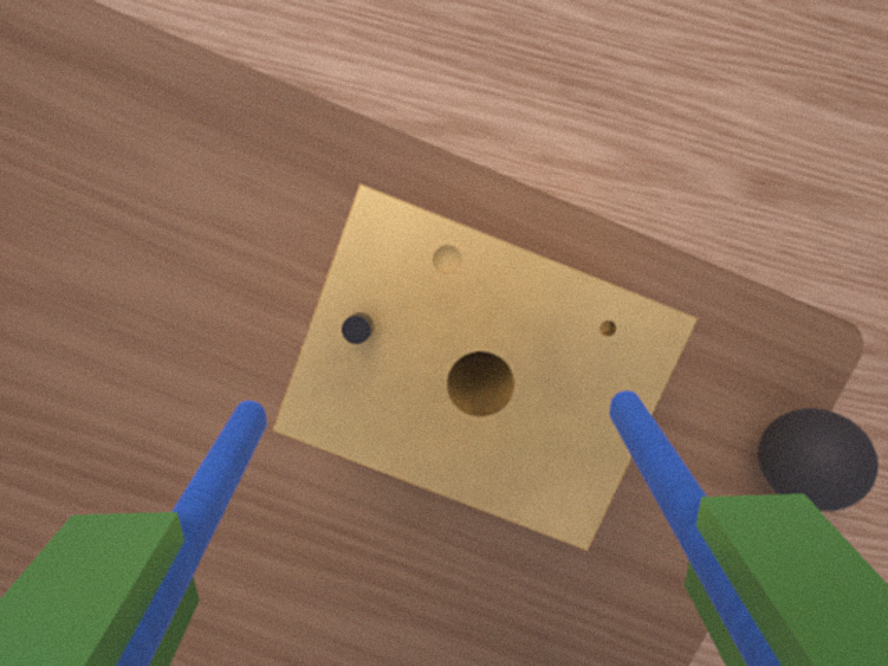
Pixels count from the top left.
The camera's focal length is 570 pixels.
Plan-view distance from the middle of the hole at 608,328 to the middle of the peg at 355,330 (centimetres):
7.3
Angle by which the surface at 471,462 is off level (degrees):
0
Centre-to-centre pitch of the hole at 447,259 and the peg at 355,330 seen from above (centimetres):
3.2
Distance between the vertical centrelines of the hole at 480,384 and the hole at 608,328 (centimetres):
4.1
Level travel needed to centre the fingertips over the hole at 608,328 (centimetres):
5.1
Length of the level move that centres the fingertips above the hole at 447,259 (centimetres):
3.6
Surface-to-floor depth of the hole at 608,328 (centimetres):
0.7
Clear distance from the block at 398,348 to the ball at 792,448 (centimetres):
6.9
